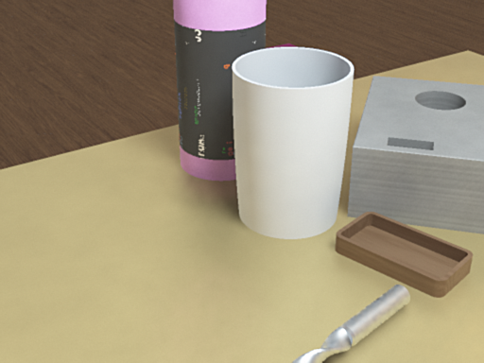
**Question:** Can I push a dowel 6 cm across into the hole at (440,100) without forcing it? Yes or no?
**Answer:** No.

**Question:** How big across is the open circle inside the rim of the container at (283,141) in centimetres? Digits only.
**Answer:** 6

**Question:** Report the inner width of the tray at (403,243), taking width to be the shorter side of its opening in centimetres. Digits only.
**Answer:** 3

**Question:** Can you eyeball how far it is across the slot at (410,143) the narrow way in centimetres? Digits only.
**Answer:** 1

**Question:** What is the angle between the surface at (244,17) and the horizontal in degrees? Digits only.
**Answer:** 90

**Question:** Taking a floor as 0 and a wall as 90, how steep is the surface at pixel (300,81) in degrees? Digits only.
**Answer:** 89

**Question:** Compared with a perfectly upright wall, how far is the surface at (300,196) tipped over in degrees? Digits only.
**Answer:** 3

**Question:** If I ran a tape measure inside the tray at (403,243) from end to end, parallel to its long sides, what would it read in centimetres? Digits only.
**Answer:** 6

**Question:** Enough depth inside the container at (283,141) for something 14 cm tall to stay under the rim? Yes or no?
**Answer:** No.

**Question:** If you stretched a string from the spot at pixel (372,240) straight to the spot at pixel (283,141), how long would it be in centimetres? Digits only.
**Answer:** 8

